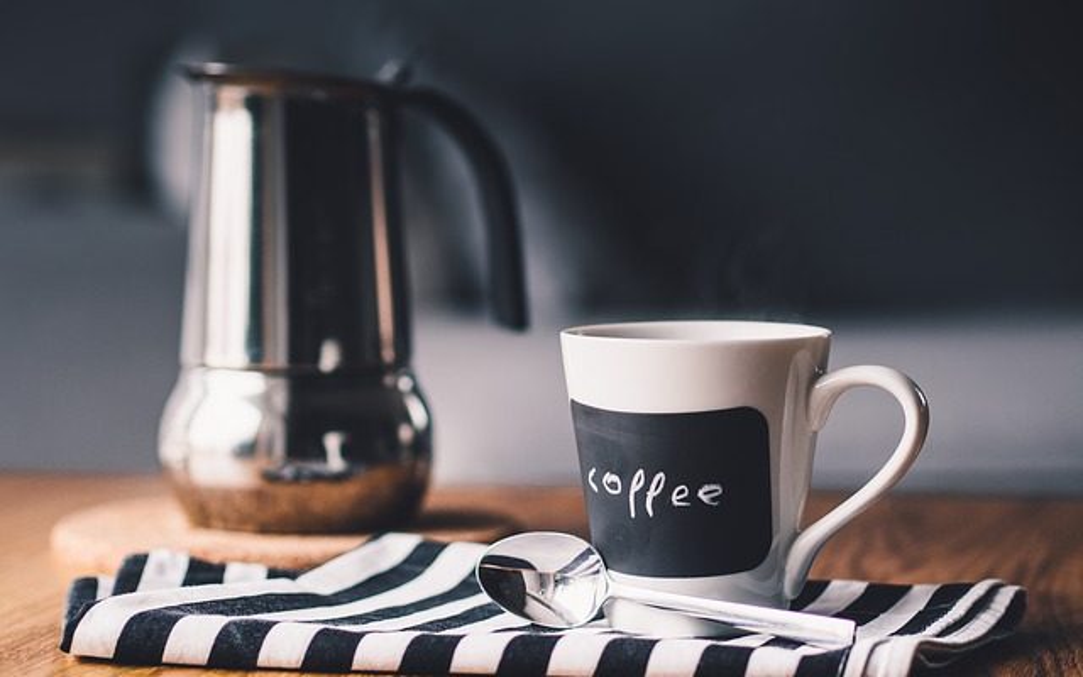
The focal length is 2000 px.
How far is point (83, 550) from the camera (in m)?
0.803
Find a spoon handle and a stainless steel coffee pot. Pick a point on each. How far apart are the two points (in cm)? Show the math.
Spoon handle: at (747, 616), depth ≈ 62.8 cm
Stainless steel coffee pot: at (312, 305), depth ≈ 82.4 cm
Offset across the image ≈ 18.8 cm
Depth offset = 82.4 - 62.8 = 19.6 cm
Straight-line distance = sqrt(offset across the image^2 + depth offset^2) = sqrt(18.8^2 + 19.6^2) = 27.2 cm
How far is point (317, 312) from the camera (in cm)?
82.4
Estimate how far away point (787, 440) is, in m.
0.662
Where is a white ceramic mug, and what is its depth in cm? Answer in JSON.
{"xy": [713, 454], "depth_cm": 65.0}
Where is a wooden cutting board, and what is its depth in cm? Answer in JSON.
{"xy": [274, 550], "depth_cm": 78.3}
